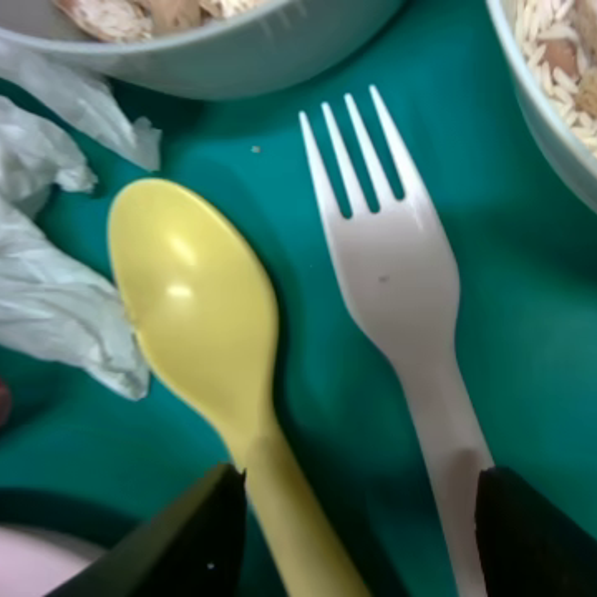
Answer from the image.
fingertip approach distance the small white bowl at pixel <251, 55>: 33 mm
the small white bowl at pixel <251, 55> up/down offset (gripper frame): 70 mm up
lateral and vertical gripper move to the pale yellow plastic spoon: 38 mm to the left / 25 mm up
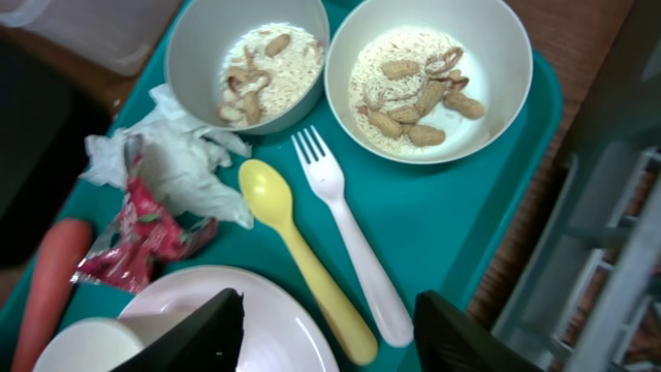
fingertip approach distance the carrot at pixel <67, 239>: 148 mm
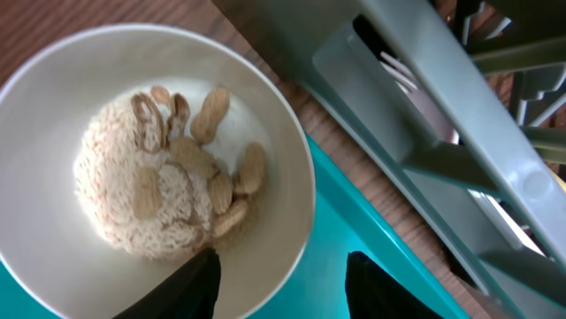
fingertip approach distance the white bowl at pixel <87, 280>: 17 mm
